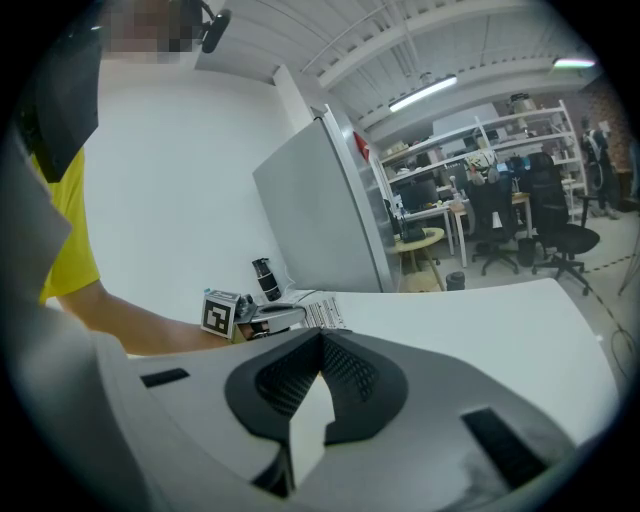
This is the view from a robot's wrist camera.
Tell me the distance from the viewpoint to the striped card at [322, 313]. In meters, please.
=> approximately 0.294 meters
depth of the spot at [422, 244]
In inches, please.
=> approximately 37.8 inches
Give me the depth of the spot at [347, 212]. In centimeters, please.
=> approximately 58.8 centimeters
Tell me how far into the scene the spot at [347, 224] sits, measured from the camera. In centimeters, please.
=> approximately 60.4 centimeters
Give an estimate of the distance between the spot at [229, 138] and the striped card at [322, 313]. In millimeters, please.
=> approximately 1200 millimeters
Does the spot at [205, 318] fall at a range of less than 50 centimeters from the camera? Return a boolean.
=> true
